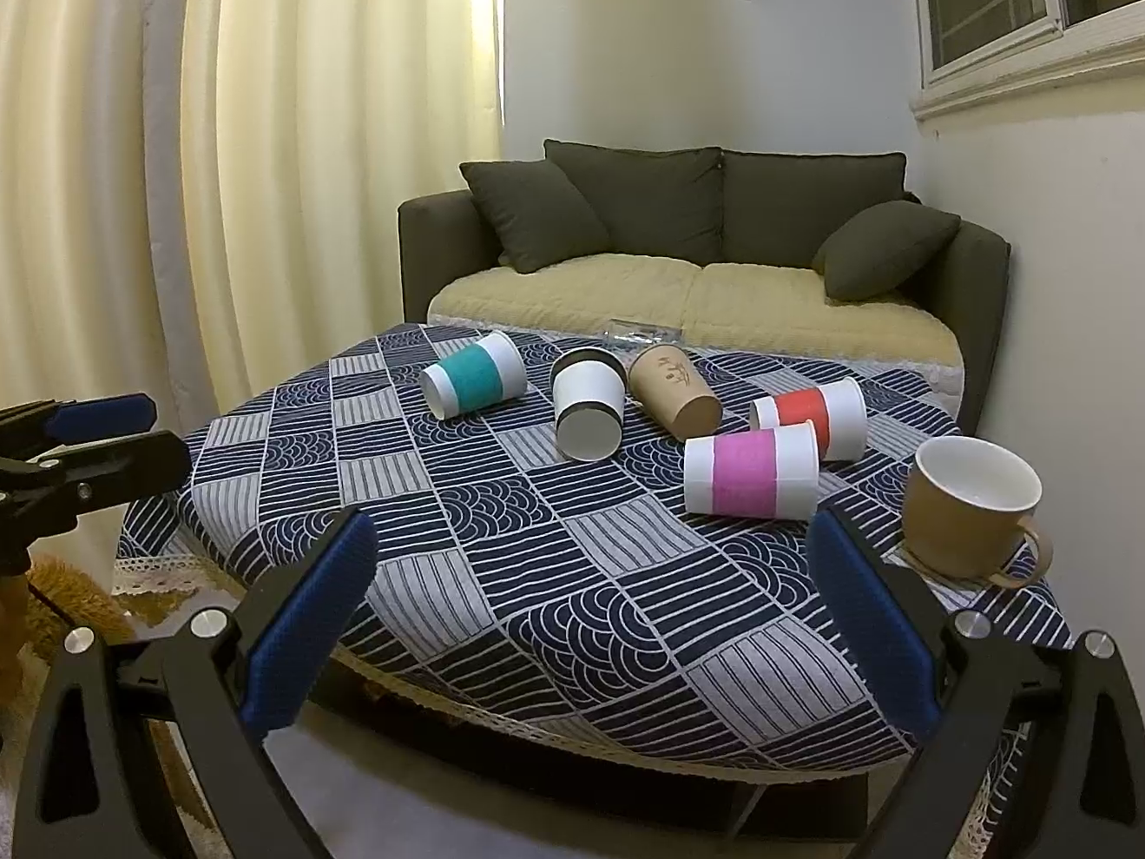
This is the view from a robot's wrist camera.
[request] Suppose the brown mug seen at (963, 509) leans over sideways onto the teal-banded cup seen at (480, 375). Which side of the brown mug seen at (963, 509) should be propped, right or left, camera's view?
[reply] left
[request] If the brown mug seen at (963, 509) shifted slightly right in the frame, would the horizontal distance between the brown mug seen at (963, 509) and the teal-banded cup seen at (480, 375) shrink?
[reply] no
